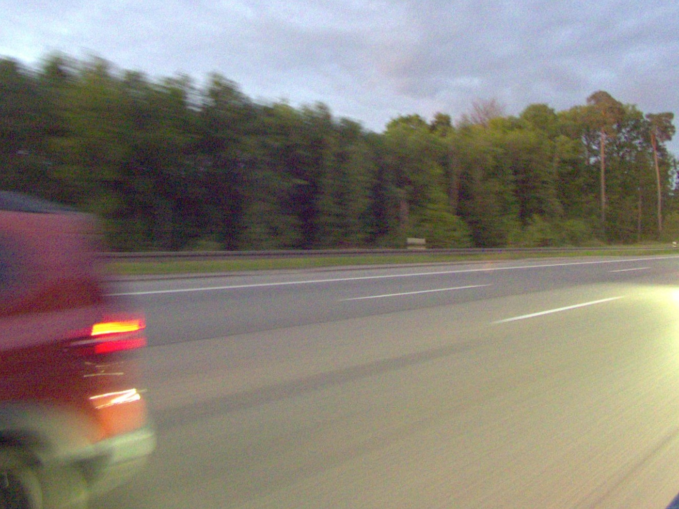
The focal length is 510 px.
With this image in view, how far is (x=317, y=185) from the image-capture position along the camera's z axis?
2296 inches

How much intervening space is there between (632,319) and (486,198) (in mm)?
55090

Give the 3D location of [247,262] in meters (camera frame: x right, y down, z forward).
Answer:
(-4.17, 0.35, 22.85)

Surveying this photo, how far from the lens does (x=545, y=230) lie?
6599 centimetres

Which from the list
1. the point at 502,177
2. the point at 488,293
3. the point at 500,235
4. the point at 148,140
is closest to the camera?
the point at 488,293

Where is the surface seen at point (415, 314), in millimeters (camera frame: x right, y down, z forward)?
(1405, 1073, 9863)

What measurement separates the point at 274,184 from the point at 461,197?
31003mm

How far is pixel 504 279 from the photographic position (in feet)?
60.3

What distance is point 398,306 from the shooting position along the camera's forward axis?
10831 millimetres

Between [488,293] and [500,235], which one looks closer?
[488,293]

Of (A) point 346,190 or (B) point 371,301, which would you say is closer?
(B) point 371,301

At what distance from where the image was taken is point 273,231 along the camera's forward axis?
1785 inches

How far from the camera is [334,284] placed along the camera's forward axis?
1547 cm

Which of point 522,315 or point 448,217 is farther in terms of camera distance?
point 448,217

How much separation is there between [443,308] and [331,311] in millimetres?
2380

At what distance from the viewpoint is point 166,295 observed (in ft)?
39.4

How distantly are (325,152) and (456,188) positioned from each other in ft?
51.1

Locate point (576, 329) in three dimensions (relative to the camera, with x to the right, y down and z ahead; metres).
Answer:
(3.78, 1.15, 8.70)

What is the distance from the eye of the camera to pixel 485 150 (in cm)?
6353

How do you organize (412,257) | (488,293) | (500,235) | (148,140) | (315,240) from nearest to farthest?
(488,293) → (412,257) → (148,140) → (315,240) → (500,235)

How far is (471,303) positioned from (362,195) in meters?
44.8

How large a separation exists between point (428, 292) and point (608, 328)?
5.07 meters

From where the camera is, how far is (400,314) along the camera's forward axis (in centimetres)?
978
